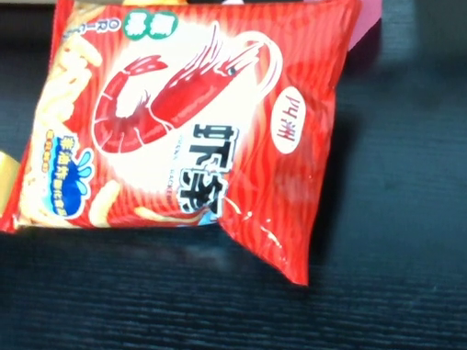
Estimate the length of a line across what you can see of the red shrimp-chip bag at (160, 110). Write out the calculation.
Actual size ≈ 17.5 cm
Opposite edges: (43, 90), (329, 140)
Size in the image = √((329 - 43)² + (140 - 90)²) = 290 px
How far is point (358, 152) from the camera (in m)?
0.351
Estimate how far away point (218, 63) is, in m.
0.298
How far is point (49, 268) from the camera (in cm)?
35.8
